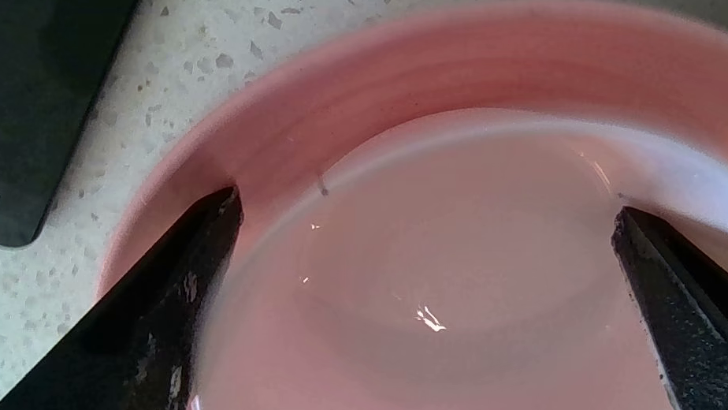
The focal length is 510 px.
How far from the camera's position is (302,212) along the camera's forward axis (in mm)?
124

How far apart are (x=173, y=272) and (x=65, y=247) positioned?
63 mm

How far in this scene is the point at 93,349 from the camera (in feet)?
0.249

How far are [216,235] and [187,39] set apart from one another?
0.137 ft

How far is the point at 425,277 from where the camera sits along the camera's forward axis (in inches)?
5.25

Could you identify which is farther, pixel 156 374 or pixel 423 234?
pixel 423 234

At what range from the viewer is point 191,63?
0.374 feet

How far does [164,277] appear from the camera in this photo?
9.2 centimetres

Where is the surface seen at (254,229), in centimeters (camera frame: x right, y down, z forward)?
(-2.6, 0.6, 12.2)

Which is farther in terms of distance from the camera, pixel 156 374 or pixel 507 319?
pixel 507 319

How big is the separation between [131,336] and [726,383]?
0.305 feet

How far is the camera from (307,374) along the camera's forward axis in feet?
0.455

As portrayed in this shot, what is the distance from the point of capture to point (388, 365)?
14.3cm

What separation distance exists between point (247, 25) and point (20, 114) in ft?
0.173

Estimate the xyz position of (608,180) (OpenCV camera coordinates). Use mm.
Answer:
(56, -5, 115)

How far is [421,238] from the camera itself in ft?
0.422

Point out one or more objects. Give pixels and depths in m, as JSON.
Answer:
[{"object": "small pale pink bowl", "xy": [428, 321], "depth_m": 0.139}]

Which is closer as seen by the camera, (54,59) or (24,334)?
(54,59)
